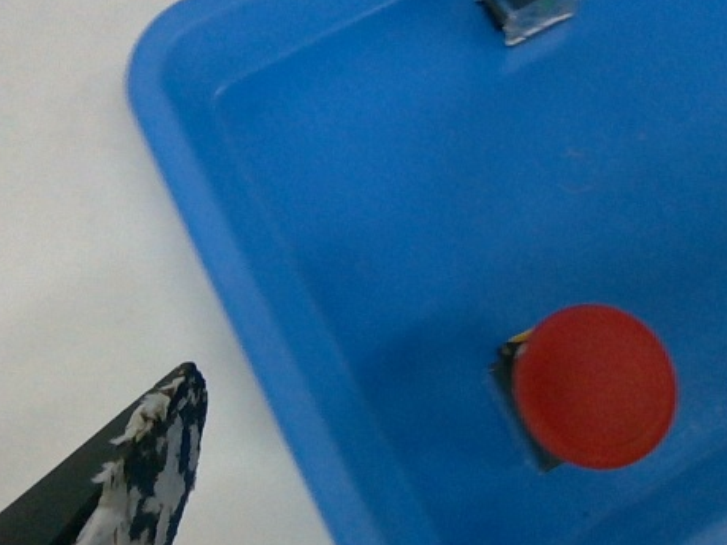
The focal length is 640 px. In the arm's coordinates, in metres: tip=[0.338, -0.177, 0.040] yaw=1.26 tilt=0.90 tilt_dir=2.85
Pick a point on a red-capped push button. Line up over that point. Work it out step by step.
Red-capped push button: pixel (594, 387)
Where the gripper would land: (465, 436)
Error right in the picture: about 0.029 m
Error up in the picture: about 0.005 m
Picture right, in the arm's axes = (cos(yaw), sin(yaw)) = (cos(1.26), sin(1.26)) = (0.306, 0.952)
Picture up, in the arm's axes = (-sin(yaw), cos(yaw)) = (-0.952, 0.306)
Move = error right * picture right + error up * picture up = 0.029 * (0.306, 0.952) + 0.005 * (-0.952, 0.306) = (0.004, 0.029) m
Goal = tip + move = (0.338, -0.177) + (0.004, 0.029) = (0.342, -0.148) m
Length of the move = sqrt(0.004^2 + 0.029^2) = 0.029 m
Already lined up (within 0.02 m)? 0.029 >= 0.02, so no
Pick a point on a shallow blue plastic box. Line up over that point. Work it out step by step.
Shallow blue plastic box: pixel (296, 303)
Where the gripper would land: (465, 436)
Error right in the picture: about -0.057 m
Error up in the picture: about 0.047 m
Picture right, in the arm's axes = (cos(yaw), sin(yaw)) = (cos(1.26), sin(1.26)) = (0.306, 0.952)
Picture up, in the arm's axes = (-sin(yaw), cos(yaw)) = (-0.952, 0.306)
Move = error right * picture right + error up * picture up = -0.057 * (0.306, 0.952) + 0.047 * (-0.952, 0.306) = (-0.062, -0.040) m
Goal = tip + move = (0.338, -0.177) + (-0.062, -0.040) = (0.276, -0.217) m
Length of the move = sqrt((-0.062)^2 + (-0.040)^2) = 0.074 m
Already lined up (within 0.02 m)? 0.074 >= 0.02, so no
